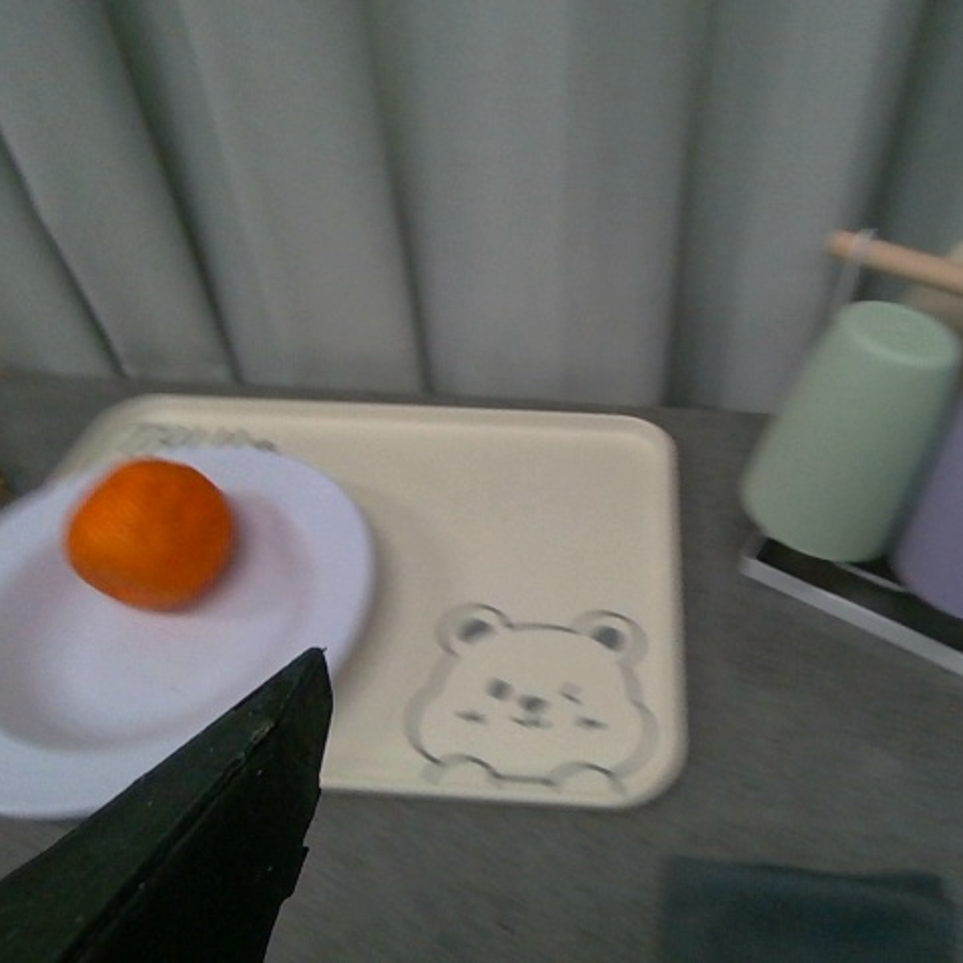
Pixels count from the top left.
### For a student exercise: find the displacement, in the gripper frame, from the fingertips to the plate at pixel [69, 691].
[A] right: 271 millimeters, down: 225 millimeters, forward: 226 millimeters
[B] right: 271 millimeters, up: 225 millimeters, forward: 226 millimeters
[C] left: 271 millimeters, down: 225 millimeters, forward: 226 millimeters
[D] left: 271 millimeters, up: 225 millimeters, forward: 226 millimeters
[C] left: 271 millimeters, down: 225 millimeters, forward: 226 millimeters

### What's the distance between the gripper's fingertips and the orange at pixel [149, 540]?
[A] 47 millimeters
[B] 186 millimeters
[C] 371 millimeters
[D] 94 millimeters
[C] 371 millimeters

### The grey cloth at pixel [729, 911]: offset from the fingertips, in the hand frame?
[A] left: 52 millimeters, down: 233 millimeters, forward: 114 millimeters
[B] right: 52 millimeters, down: 233 millimeters, forward: 114 millimeters
[C] left: 52 millimeters, up: 233 millimeters, forward: 114 millimeters
[D] right: 52 millimeters, up: 233 millimeters, forward: 114 millimeters
[B] right: 52 millimeters, down: 233 millimeters, forward: 114 millimeters

